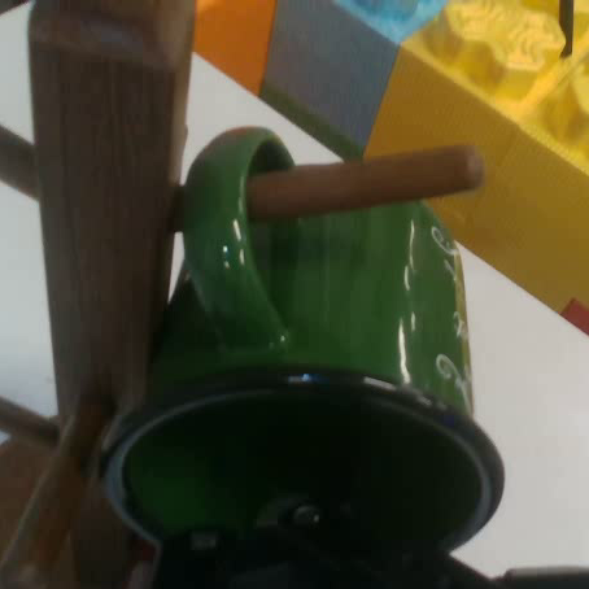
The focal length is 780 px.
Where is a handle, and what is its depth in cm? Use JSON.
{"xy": [219, 262], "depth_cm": 15.5}
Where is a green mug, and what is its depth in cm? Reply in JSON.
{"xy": [309, 372], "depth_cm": 15.9}
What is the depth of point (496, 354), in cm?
49.6
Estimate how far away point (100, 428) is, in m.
0.20
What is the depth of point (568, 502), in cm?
45.4
